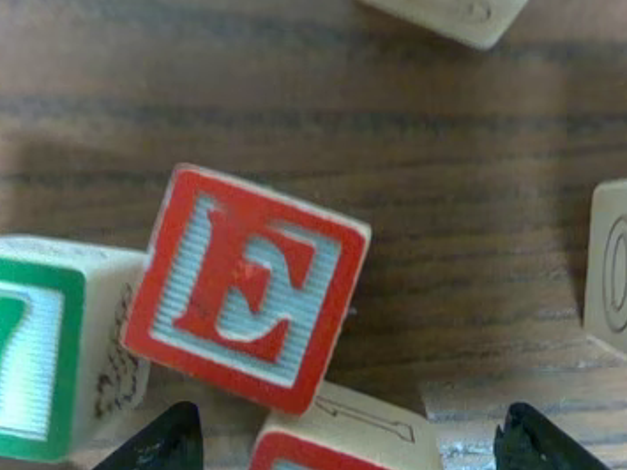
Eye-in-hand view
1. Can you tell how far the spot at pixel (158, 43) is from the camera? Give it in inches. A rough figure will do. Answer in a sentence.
Measured from the camera, the spot at pixel (158, 43) is 5 inches away.
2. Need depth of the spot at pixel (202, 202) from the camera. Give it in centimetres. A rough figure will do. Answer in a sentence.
The camera is separated from the spot at pixel (202, 202) by 8 centimetres.
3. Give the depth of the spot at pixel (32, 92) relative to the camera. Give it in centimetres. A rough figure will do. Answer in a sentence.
The range from the camera to the spot at pixel (32, 92) is 12 centimetres.
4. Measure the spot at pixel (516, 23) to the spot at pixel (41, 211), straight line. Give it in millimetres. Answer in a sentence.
The spot at pixel (516, 23) and the spot at pixel (41, 211) sit about 101 millimetres from each other.
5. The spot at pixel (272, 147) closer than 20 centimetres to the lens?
Yes.
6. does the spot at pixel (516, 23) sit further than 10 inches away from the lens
No.
